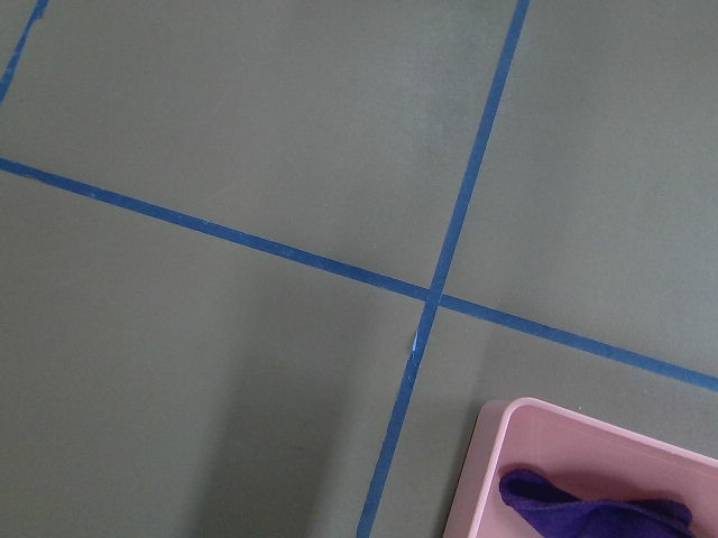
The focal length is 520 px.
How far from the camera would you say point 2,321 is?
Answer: 400 mm
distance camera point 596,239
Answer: 398 mm
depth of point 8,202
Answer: 416 mm
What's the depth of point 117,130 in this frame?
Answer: 423 mm
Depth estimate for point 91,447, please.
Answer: 384 mm
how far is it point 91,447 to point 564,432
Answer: 347 mm
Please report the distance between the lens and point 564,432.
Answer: 374 mm
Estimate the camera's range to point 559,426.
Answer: 374 mm
